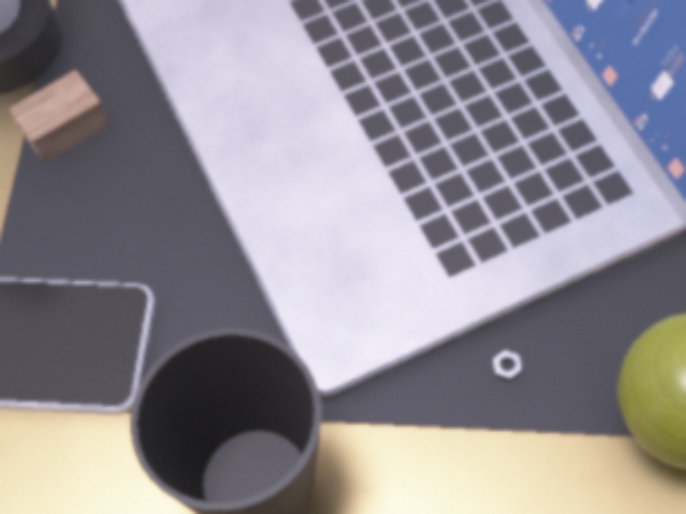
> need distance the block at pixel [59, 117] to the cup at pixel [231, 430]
210 mm
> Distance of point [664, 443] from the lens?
542 mm
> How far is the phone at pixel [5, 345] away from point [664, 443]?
335 mm
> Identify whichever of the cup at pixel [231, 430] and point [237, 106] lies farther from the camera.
point [237, 106]
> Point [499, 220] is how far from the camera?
639 mm
